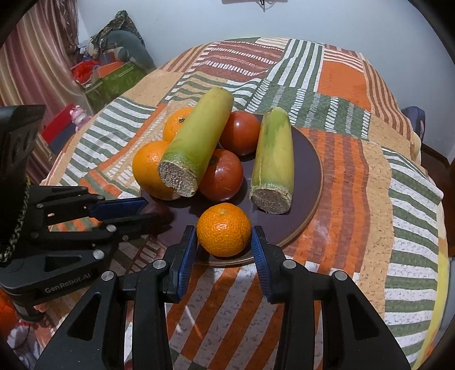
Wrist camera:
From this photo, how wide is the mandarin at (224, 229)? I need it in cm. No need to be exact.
~4 cm
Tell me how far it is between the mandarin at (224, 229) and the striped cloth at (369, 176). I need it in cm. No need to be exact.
~16 cm
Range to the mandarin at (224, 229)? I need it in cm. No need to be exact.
~11 cm
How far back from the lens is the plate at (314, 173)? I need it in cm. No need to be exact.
~14 cm
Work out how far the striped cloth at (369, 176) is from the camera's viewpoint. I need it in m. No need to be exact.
~0.14 m
